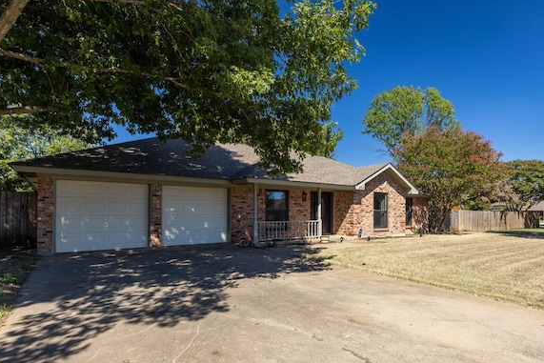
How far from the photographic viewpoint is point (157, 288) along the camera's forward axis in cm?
624

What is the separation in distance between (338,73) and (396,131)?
110 feet

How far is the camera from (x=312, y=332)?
4197 mm

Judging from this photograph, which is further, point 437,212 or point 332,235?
point 437,212

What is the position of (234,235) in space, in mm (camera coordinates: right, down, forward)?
(-1552, 2256, 13481)

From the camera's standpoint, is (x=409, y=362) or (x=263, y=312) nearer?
(x=409, y=362)

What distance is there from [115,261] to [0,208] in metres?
7.32

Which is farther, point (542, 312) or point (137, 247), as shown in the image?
point (137, 247)

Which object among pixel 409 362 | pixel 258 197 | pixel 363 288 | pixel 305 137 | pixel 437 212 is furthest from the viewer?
pixel 437 212

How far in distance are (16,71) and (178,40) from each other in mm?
3596

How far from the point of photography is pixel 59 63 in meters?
5.65

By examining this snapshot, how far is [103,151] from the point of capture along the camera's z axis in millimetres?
11859

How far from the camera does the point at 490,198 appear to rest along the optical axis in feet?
95.7

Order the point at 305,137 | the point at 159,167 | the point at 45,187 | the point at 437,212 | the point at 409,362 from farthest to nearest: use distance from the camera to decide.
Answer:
the point at 437,212 → the point at 159,167 → the point at 45,187 → the point at 305,137 → the point at 409,362

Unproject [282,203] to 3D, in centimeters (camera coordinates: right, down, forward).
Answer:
(47, 101, 1495)

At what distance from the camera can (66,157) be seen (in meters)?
10.5

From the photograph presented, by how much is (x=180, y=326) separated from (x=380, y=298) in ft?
11.6

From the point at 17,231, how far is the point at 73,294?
31.8 feet

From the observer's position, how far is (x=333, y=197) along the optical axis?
56.9 ft

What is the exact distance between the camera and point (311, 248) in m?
12.7

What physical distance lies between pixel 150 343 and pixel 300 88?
545 cm

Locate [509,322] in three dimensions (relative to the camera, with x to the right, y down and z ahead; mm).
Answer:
(3433, 2045, 4815)

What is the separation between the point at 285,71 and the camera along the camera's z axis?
6.67 metres
